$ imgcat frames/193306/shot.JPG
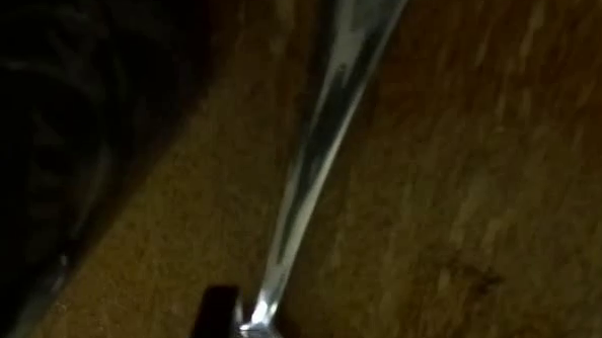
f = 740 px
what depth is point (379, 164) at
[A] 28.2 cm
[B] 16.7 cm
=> [B]
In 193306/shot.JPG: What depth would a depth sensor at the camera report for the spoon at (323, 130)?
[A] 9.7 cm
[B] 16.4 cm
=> [B]
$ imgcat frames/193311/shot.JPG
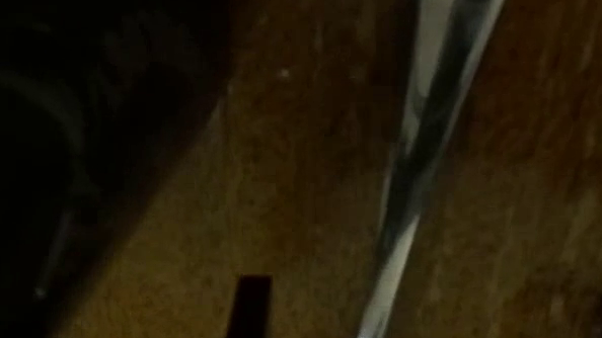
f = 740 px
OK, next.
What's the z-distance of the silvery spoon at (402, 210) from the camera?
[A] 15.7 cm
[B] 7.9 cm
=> [A]
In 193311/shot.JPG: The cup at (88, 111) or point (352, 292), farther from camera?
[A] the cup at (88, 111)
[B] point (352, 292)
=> [B]
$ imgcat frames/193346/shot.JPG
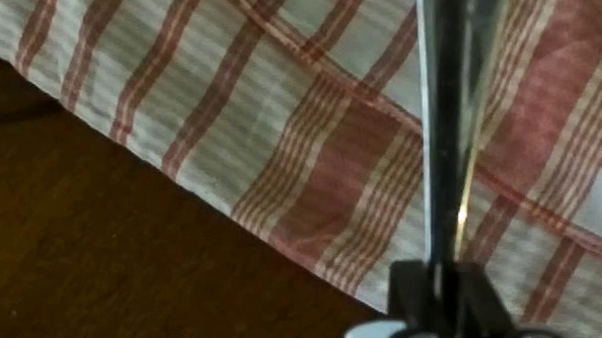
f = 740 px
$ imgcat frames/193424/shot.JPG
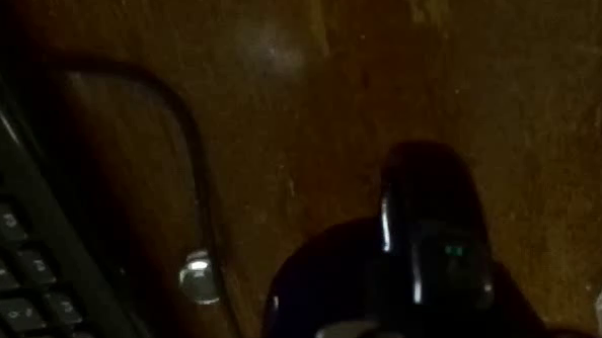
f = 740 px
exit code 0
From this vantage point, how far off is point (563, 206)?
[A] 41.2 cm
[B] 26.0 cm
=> [B]
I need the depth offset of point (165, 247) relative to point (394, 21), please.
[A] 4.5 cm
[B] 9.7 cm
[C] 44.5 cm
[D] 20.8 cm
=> [A]
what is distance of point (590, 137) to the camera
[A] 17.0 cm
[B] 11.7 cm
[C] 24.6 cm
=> [C]
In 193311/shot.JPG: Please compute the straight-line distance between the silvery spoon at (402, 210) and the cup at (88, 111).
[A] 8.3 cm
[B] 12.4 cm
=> [A]
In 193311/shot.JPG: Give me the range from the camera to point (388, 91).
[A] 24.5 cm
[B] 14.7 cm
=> [B]
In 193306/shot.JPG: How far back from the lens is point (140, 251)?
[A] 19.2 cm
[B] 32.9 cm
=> [A]
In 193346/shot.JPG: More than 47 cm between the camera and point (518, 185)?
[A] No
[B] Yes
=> [A]
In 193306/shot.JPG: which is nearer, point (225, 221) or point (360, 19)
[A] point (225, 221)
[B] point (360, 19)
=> [B]
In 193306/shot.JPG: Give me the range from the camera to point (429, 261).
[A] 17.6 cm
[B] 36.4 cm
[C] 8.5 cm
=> [A]
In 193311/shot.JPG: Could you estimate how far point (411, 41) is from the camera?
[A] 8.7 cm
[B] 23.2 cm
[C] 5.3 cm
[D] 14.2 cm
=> [D]
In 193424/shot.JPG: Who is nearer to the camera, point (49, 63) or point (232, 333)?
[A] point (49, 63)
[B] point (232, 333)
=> [A]
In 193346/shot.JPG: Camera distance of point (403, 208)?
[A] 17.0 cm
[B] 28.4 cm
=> [B]
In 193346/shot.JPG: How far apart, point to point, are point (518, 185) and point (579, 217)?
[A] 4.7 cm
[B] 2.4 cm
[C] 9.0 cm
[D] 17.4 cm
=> [B]
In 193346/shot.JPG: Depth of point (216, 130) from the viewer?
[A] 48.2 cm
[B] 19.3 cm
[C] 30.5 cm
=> [C]
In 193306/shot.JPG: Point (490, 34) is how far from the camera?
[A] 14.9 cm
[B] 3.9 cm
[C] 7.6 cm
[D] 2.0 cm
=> [A]
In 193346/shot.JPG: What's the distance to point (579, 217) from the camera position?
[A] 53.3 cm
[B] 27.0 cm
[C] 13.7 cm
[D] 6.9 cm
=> [B]
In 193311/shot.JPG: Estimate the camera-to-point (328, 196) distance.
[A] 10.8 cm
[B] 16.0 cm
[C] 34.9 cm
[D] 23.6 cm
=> [B]
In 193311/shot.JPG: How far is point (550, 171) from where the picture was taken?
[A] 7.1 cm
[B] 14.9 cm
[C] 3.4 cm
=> [B]
